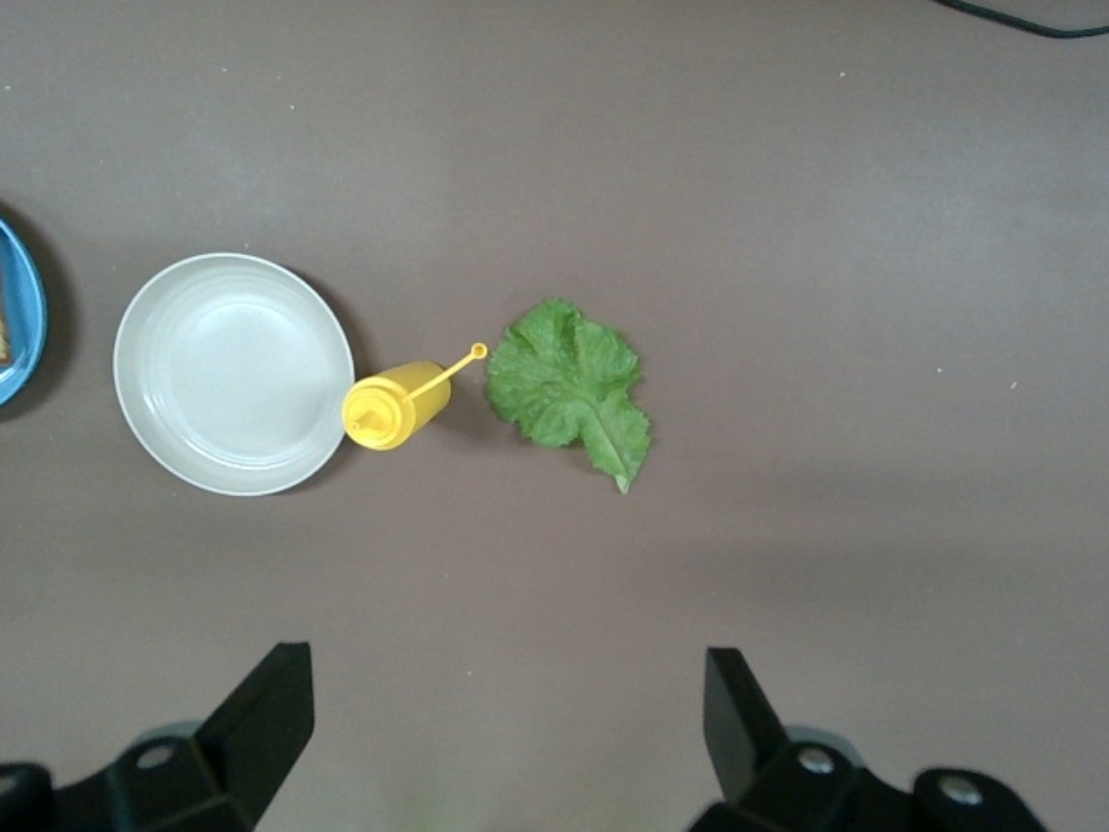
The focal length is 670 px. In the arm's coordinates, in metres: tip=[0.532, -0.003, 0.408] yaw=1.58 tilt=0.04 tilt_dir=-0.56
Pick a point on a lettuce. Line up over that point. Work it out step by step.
Lettuce: at (570, 390)
Where the gripper would land: (551, 421)
Offset right in the picture: about 0.015 m
Offset up in the picture: about 0.024 m
Picture right, in the arm's axes = (cos(yaw), sin(yaw)) = (cos(1.58), sin(1.58)) = (-0.009, 1.000)
Picture up, in the arm's axes = (-sin(yaw), cos(yaw)) = (-1.000, -0.009)
Move = offset right * picture right + offset up * picture up = 0.015 * (-0.009, 1.000) + 0.024 * (-1.000, -0.009) = (-0.024, 0.015) m
Target = tip + move = (0.532, -0.003) + (-0.024, 0.015) = (0.508, 0.012) m
Length of the move = sqrt((-0.024)^2 + 0.015^2) = 0.028 m
Already lined up (within 0.02 m)? 0.028 >= 0.02, so no
